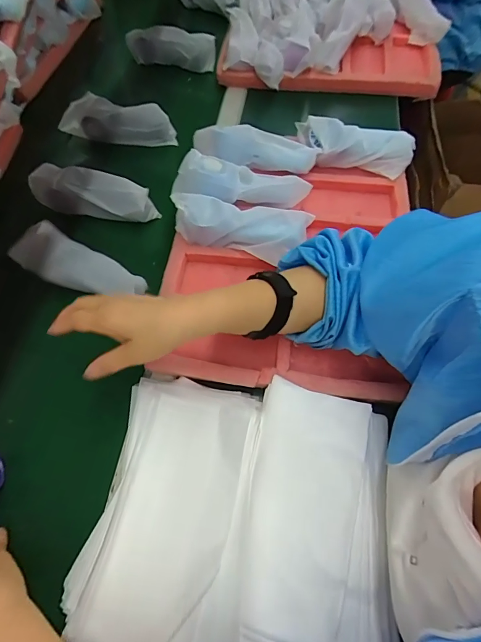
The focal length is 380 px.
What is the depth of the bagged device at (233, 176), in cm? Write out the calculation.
Endpoints: (178, 169), (300, 202)
Actual size ≈ 18.2 cm
Size in pixels = sqrt((300 - 178)^2 + (202 - 169)^2) = 126 px
Depth = focal length * actual size / size in pixels = 380 * 18.2 / 126 = 54.9 cm
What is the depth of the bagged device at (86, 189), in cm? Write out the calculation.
Endpoints: (28, 184), (151, 201)
Actual size ≈ 19.6 cm
Size in pixels = sqrt((151 - 28)^2 + (201 - 184)^2) = 124 px
Depth = focal length * actual size / size in pixels = 380 * 19.6 / 124 = 60.1 cm
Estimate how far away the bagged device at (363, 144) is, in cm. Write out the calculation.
Endpoints: (296, 135), (413, 157)
Actual size ≈ 18.6 cm
Size in pixels = sqrt((413 - 296)^2 + (157 - 135)^2) = 119 px
Depth = focal length * actual size / size in pixels = 380 * 18.6 / 119 = 59.4 cm
